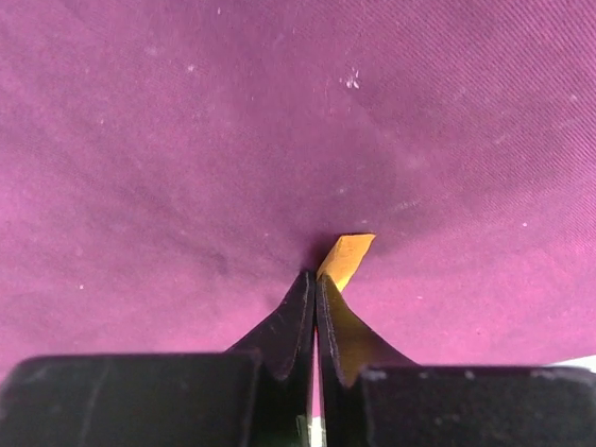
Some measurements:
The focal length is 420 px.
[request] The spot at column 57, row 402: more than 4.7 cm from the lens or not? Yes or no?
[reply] no
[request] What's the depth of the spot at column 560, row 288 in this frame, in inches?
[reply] approximately 6.5 in
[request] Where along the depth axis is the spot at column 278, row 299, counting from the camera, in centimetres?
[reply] approximately 15.8 cm
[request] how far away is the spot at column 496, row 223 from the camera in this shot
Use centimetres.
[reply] approximately 12.8 cm
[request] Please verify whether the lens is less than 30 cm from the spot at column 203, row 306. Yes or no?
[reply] yes
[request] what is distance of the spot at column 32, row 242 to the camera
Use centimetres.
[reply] approximately 12.4 cm
